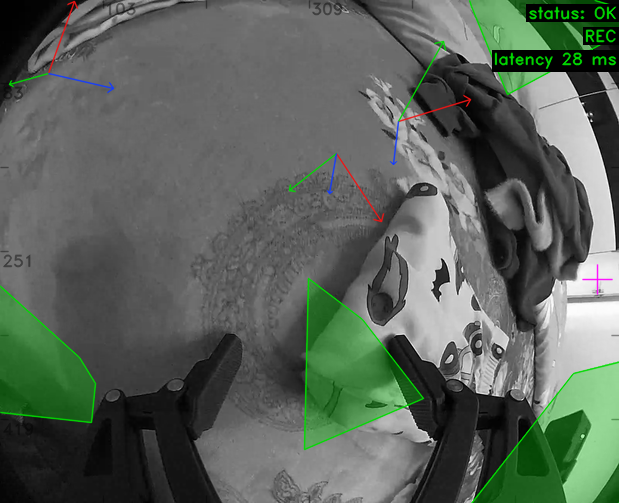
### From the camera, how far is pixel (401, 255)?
13.7 cm

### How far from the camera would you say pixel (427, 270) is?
14.2 cm

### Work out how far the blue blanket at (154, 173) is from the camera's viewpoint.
10.8 cm

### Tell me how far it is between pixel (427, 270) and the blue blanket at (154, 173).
17.9 cm

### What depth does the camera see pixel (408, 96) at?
22.9 cm

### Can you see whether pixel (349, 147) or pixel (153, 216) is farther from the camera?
pixel (349, 147)

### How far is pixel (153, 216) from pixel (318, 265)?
10.4 cm

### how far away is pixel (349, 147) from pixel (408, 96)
16.8 cm

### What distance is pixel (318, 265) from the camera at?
15.0 cm

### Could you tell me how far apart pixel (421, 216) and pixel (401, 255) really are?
4.1 cm

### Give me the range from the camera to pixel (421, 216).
15.3 cm

